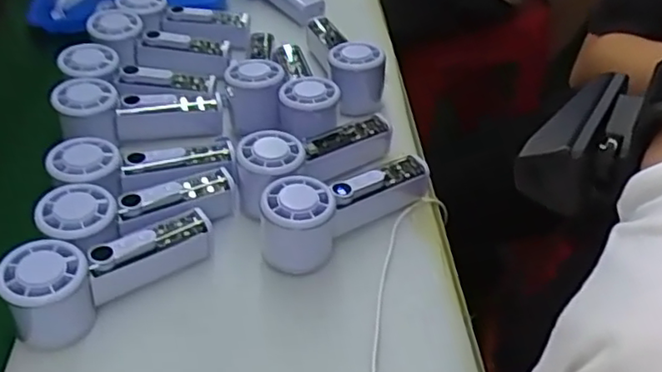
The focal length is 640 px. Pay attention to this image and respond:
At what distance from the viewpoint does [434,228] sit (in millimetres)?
554

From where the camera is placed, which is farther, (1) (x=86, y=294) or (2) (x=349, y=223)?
(2) (x=349, y=223)

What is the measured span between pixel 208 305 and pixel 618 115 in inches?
13.15

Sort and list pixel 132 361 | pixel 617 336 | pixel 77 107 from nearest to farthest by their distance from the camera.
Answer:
pixel 617 336 < pixel 132 361 < pixel 77 107

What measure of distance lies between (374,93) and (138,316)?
1.076 ft

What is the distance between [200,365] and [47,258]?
0.130 metres

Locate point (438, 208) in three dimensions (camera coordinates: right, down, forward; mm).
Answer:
(98, 20, 579)

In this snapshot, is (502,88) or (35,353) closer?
(35,353)

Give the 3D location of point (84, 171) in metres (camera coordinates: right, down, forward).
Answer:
(-0.197, -0.012, 0.510)

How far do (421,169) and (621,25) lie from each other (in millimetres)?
348

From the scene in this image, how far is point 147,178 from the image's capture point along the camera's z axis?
1.772 feet

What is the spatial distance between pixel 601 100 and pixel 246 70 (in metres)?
0.396

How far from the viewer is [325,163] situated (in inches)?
22.42

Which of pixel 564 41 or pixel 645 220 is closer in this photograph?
pixel 645 220

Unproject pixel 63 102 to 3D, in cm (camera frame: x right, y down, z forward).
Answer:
(-24.3, -7.6, 57.9)

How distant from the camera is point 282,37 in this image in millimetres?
755

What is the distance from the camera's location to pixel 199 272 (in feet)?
1.665

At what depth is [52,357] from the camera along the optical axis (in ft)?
1.457

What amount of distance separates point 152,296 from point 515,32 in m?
1.101

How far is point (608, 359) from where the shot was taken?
19.0 cm

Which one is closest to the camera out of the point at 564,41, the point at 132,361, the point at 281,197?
the point at 132,361

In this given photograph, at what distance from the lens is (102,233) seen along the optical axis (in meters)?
0.472

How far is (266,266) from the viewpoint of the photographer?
51.2 cm
